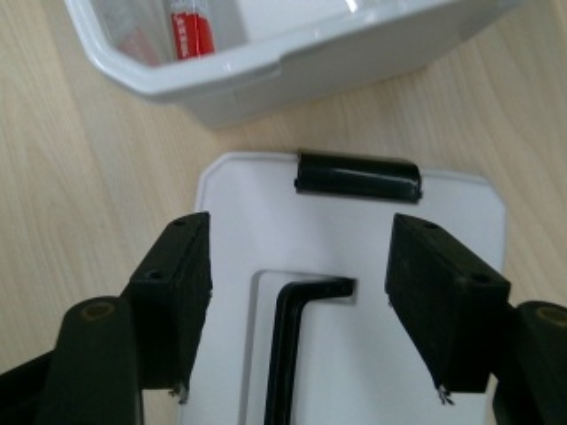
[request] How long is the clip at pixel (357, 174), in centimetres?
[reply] Roughly 7.0 cm
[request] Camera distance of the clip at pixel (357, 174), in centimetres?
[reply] Roughly 21.3 cm
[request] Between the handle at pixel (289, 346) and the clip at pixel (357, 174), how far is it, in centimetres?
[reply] Roughly 10.0 cm
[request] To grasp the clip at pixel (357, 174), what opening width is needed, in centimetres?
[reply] Roughly 2.3 cm
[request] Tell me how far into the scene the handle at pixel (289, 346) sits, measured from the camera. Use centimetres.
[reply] Roughly 20.5 cm
